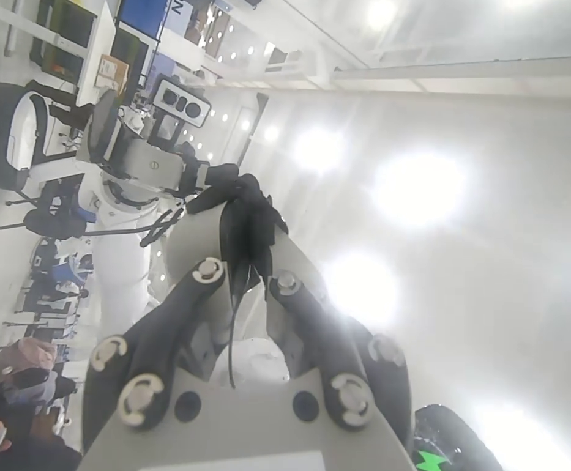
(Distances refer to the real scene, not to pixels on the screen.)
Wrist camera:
Find the distance between the spot at pixel (533,35) and the spot at pixel (514,316). Round it. Don't use digits.
Answer: ten feet
Find the distance between the spot at pixel (511,437) and the spot at pixel (200,357). Round it. Don't use digits.
Answer: fourteen feet
Find the distance between the spot at pixel (536,394) and the spot at pixel (561,2). Round it. Don't use digits.
Answer: thirteen feet
